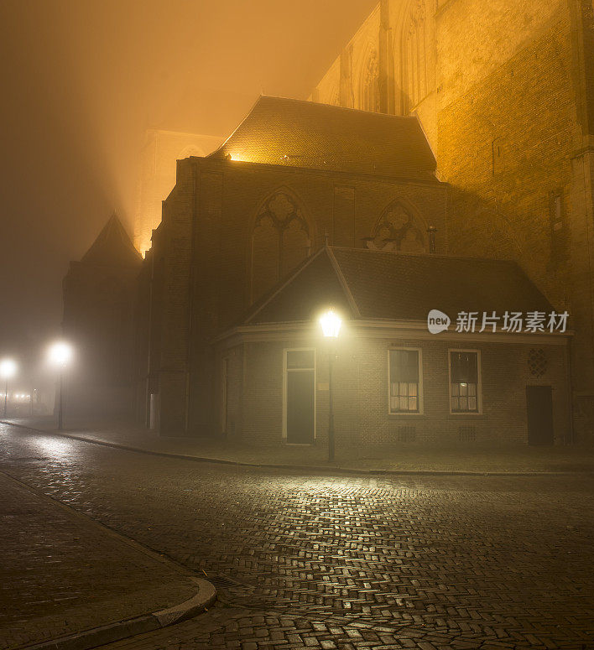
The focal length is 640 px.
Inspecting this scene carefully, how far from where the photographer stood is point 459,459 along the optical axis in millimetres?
15362

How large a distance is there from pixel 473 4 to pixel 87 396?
28684mm

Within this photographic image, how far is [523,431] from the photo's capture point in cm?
1926

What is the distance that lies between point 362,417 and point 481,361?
4231 millimetres

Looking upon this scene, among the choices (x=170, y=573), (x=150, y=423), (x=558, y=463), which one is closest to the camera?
(x=170, y=573)

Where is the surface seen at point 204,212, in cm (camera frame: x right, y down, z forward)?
(-351, -426, 2438)

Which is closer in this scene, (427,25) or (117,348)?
(427,25)

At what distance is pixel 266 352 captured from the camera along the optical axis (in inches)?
755

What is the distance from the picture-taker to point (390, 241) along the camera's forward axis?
27.0 m

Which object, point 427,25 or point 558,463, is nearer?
point 558,463

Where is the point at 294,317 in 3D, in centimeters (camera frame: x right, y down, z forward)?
(-9, -22, 1892)

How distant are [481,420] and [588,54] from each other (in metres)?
12.6

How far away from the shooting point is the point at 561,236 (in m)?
21.3

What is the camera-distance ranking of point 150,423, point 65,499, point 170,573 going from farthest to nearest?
point 150,423
point 65,499
point 170,573

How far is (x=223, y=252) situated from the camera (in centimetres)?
2462

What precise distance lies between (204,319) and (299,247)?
5036 mm

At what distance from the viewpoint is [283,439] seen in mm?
18627

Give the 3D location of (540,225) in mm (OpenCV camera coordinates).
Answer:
(8342, -3419, 22108)

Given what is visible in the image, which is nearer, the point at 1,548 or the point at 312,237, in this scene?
the point at 1,548

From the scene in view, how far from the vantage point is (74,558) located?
19.8 ft

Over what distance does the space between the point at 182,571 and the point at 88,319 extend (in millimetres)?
36356

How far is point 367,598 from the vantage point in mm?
5075

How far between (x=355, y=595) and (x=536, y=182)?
2019 centimetres
